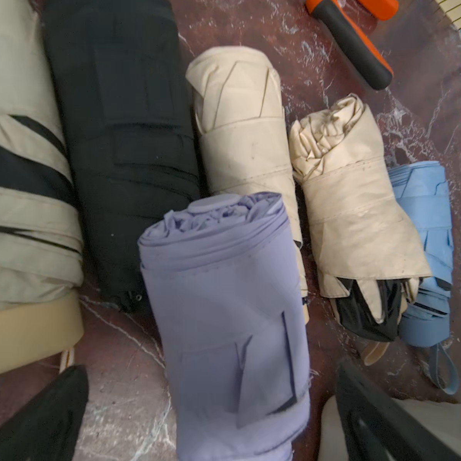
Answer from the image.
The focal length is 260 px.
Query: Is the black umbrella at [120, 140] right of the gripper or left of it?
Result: Pretty sure it's left.
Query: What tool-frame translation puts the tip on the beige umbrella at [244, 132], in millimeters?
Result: The beige umbrella at [244, 132] is 19mm right, 69mm up and 84mm forward.
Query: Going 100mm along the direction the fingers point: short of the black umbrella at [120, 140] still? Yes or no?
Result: No
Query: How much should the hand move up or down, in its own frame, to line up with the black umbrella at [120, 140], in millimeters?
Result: Estimate: 69mm up.
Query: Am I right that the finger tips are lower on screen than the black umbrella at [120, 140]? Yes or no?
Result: Yes.
